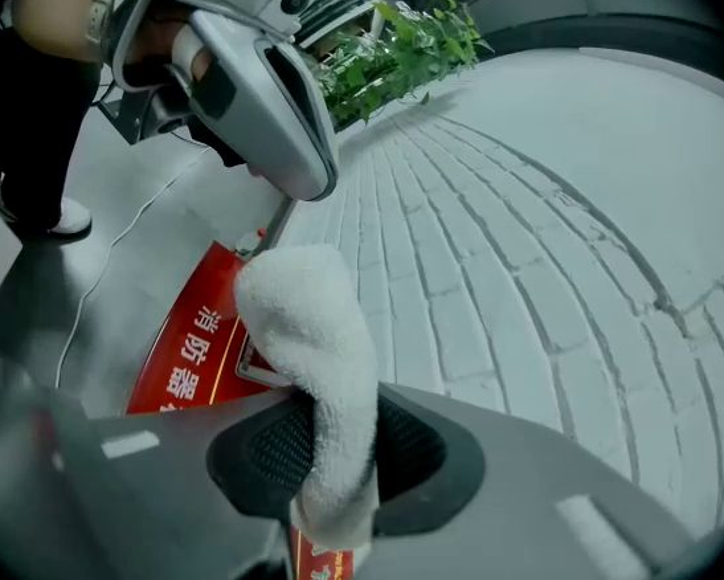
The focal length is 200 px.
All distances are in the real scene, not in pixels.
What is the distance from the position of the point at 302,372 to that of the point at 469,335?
0.746 feet

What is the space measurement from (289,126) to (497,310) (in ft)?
0.92

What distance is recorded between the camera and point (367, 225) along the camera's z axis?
50.6cm

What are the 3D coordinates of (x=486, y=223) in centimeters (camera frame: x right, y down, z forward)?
(21.9, -11.5, 30.9)

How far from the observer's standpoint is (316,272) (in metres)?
0.09

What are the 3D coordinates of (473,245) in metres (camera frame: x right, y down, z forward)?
(0.184, -0.072, 0.303)

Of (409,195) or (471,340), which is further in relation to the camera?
(409,195)

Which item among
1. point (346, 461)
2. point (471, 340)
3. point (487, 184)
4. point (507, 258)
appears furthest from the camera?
point (487, 184)

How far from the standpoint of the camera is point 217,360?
4.33 inches

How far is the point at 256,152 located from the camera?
0.07 metres

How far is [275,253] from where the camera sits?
0.09 meters

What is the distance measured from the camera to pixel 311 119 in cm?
9.0

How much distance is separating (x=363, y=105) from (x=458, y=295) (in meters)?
1.31

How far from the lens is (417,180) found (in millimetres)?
501

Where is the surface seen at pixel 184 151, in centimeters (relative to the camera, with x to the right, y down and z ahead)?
(-82.8, -64.5, 61.1)

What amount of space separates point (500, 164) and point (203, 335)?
582mm

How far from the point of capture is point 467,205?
35.3 cm

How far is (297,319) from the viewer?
3.27 inches

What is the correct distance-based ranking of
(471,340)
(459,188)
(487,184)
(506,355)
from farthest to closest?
1. (459,188)
2. (487,184)
3. (471,340)
4. (506,355)

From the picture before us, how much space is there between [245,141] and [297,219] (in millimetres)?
895

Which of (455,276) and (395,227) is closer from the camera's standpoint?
(455,276)

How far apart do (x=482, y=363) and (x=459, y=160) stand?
0.51 meters

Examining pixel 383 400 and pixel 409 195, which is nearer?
pixel 383 400
